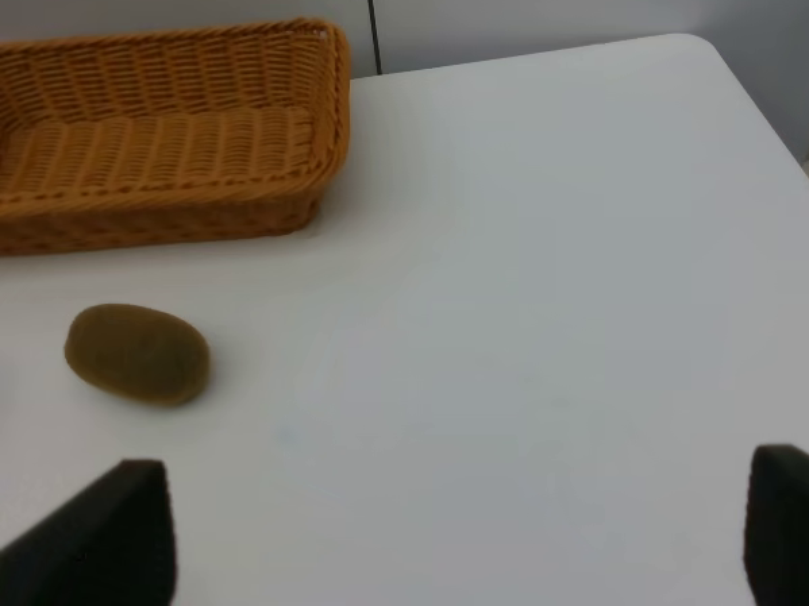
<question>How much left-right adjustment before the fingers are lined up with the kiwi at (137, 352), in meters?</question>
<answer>Left: 0.157 meters.</answer>
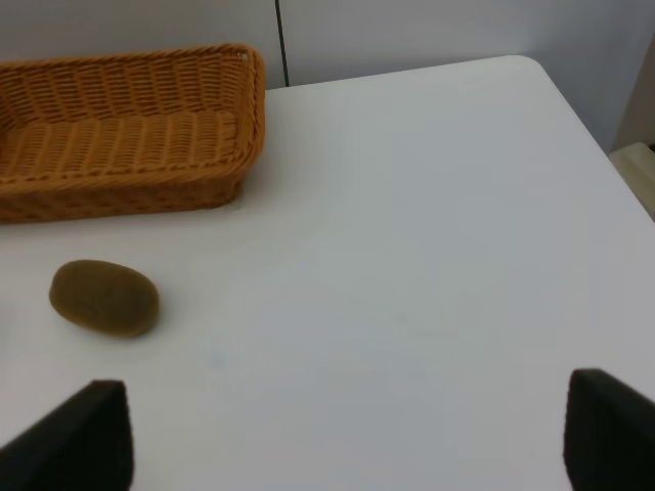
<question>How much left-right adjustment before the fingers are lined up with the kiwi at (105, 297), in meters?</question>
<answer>Left: 0.156 meters.</answer>
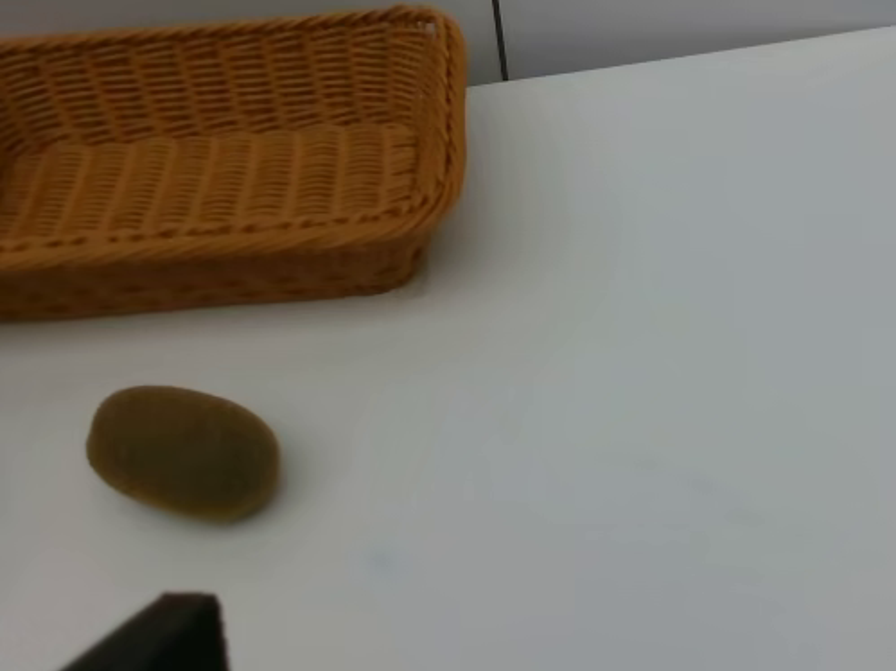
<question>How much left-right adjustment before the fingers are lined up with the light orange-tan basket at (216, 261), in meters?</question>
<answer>Left: 0.167 meters.</answer>
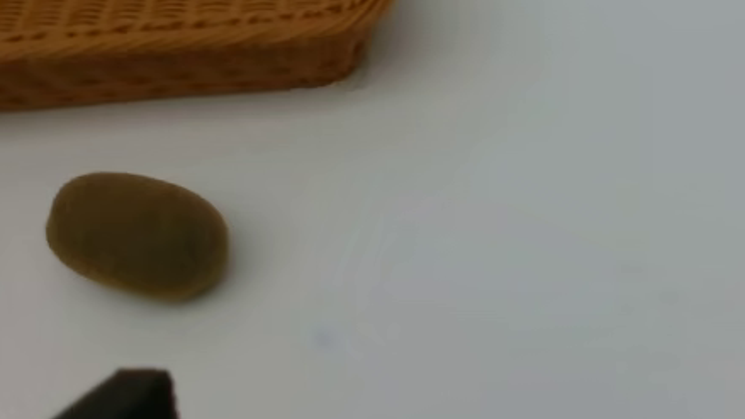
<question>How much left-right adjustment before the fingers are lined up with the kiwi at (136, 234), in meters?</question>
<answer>Left: 0.157 meters.</answer>
